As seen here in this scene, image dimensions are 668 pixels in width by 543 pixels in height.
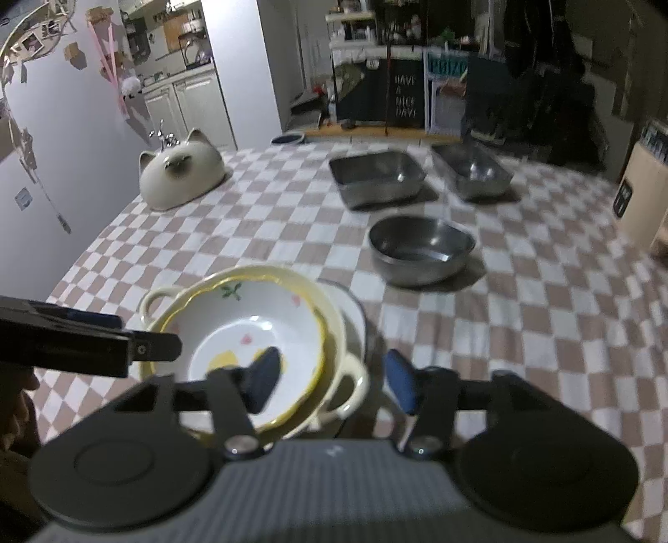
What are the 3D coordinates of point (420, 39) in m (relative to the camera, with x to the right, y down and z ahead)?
(0.532, -1.553, 1.452)

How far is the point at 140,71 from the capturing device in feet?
6.841

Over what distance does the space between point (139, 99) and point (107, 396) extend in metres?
1.202

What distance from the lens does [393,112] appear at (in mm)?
1810

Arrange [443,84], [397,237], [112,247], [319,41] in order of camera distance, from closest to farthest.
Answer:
[397,237] < [112,247] < [443,84] < [319,41]

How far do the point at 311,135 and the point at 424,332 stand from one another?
2.066m

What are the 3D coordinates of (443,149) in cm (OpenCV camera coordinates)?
(18.0, -22.6, 46.6)

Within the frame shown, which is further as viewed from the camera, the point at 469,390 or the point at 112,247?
the point at 112,247

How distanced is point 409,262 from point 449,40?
1969 millimetres

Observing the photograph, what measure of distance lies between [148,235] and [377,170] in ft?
1.321

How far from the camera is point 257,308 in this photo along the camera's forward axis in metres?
0.270

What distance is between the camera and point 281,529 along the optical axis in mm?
35

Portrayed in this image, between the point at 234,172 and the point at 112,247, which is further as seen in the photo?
the point at 234,172

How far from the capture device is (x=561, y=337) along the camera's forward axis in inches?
10.06

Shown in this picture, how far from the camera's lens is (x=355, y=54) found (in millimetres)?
1582

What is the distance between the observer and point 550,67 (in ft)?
3.609

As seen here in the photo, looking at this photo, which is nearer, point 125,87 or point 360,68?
point 125,87

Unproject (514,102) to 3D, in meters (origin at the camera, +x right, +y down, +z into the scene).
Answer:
(1.015, -1.030, 1.324)

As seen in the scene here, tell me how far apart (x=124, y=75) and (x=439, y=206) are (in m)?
1.205

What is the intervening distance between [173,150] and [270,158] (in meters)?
0.202

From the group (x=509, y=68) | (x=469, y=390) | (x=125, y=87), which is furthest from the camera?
(x=509, y=68)

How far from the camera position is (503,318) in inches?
11.14

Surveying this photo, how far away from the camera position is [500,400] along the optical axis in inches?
2.75
